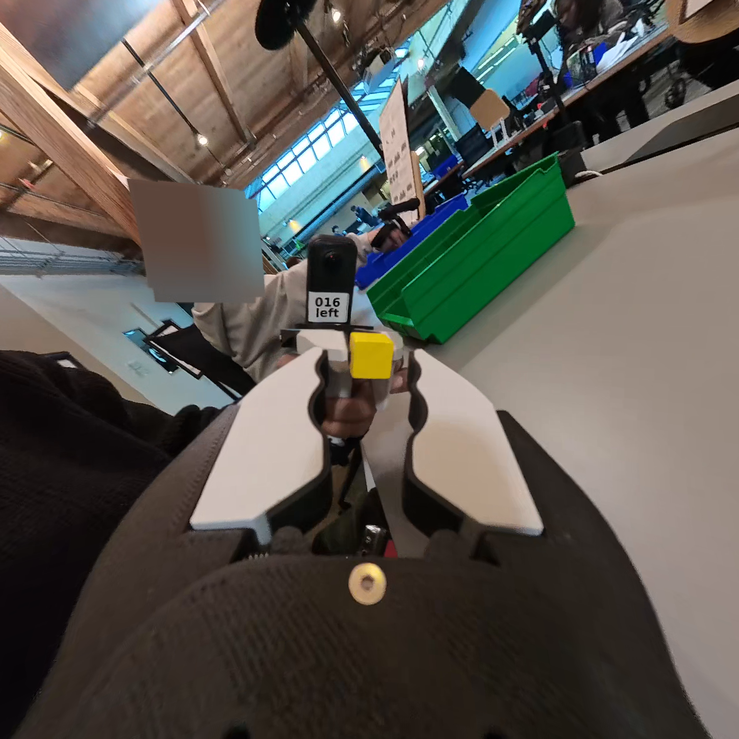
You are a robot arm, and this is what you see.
the depth at the spot at 483,162?
A: 4.62 metres
B: 0.79 metres
C: 1.42 metres
D: 2.57 metres
D
distance from camera to the board at 396,147?
A: 0.45 metres
B: 1.20 metres
C: 0.73 metres
D: 0.27 metres
B
which is nearer, the spot at 60,56 or the spot at 677,96
A: the spot at 60,56
B: the spot at 677,96
B
How far do you reckon the board at 396,147 is from the spot at 677,96?
A: 1.93 metres
B: 1.29 metres
B
With the spot at 299,474 as zero, what's the depth of the spot at 157,10?
A: 2.65 metres
B: 1.30 metres
A
